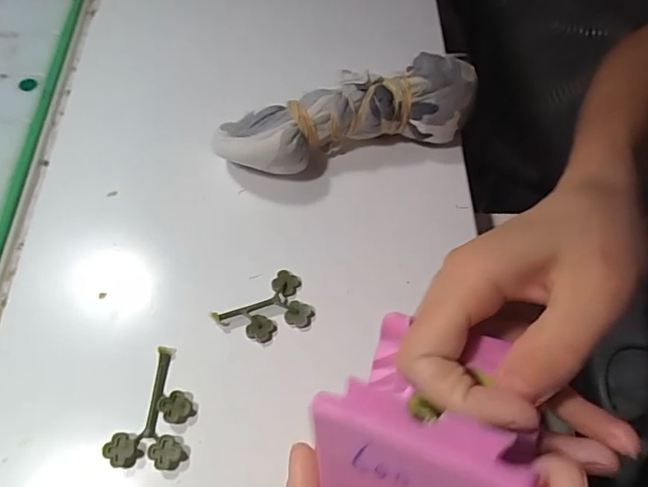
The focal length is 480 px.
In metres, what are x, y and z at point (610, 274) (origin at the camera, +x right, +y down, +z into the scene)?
(0.089, 0.010, 0.149)

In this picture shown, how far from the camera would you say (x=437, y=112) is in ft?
0.915

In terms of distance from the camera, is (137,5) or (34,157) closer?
(34,157)

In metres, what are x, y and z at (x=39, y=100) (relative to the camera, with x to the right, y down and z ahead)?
(-0.177, -0.089, 0.308)

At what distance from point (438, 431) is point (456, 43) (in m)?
0.942

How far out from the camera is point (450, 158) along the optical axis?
30.7 cm

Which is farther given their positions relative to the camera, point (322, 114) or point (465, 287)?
point (322, 114)

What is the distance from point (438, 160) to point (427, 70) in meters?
0.057

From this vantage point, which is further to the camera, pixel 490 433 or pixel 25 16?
pixel 25 16

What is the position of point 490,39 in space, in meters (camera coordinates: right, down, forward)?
(0.331, -0.404, 0.961)

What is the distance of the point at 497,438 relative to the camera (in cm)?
11.6

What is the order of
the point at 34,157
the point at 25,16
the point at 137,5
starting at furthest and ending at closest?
the point at 137,5 > the point at 25,16 > the point at 34,157

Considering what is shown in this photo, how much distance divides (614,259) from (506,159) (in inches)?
42.19

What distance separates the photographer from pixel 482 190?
997 millimetres

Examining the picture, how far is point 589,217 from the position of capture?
0.548 feet

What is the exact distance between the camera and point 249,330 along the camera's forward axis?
245 millimetres

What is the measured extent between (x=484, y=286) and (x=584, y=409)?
0.185 ft

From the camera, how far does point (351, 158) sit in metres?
0.303

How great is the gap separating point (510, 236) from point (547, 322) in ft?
0.106

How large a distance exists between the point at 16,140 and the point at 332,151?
18.7cm

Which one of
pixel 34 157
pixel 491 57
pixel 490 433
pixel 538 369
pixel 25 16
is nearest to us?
pixel 490 433

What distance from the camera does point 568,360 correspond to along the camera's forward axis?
14.5 centimetres

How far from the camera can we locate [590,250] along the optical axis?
0.156m
